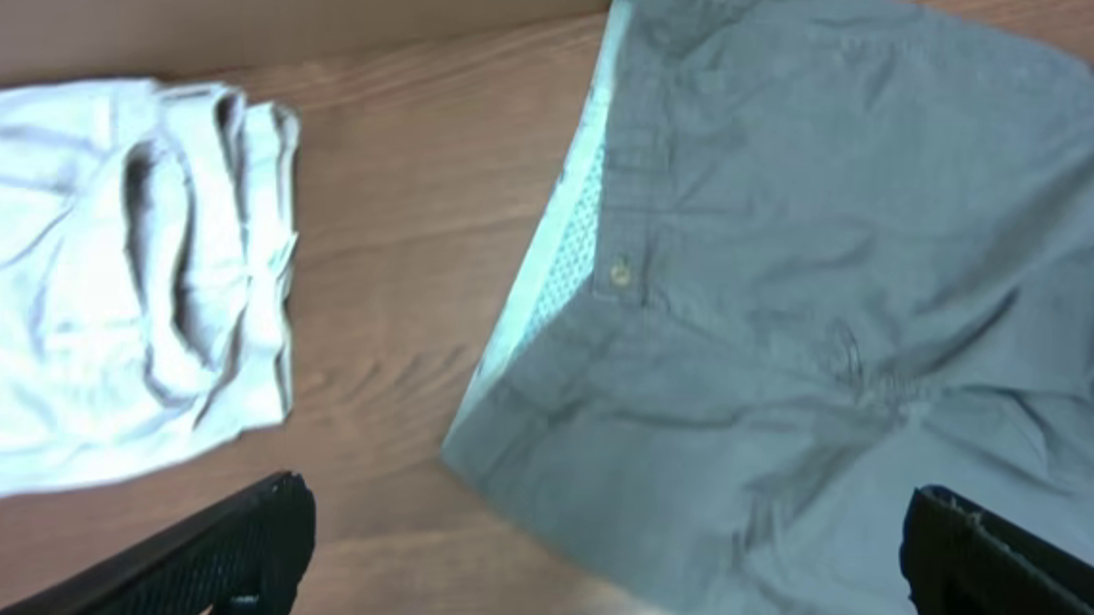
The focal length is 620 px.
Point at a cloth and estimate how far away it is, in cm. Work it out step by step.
Pixel: (146, 223)
Endpoints: (146, 81), (146, 470)
Span in the image = 470 − 81 = 389 px
True span ≈ 27.7 cm
Distance from the camera = focal length × true span / span in the image = 620 × 27.7 / 389 = 44.1 cm
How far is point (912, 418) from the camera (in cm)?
45.3
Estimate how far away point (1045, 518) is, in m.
0.441
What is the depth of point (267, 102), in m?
0.494
